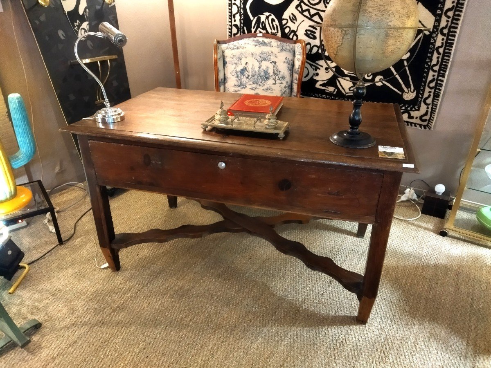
Straight-line distance, the wooden desk at <250, 174> to the ornate brass tray at <247, 123>: 21 centimetres.
Looking through the camera, the black turned globe stand at <354, 124> is about 174 centimetres away.
The distance of the black turned globe stand at <354, 124> from the red book at <256, 105> is about 46 centimetres.
The chrome desk lamp lies at roughly 188 centimetres from the camera.
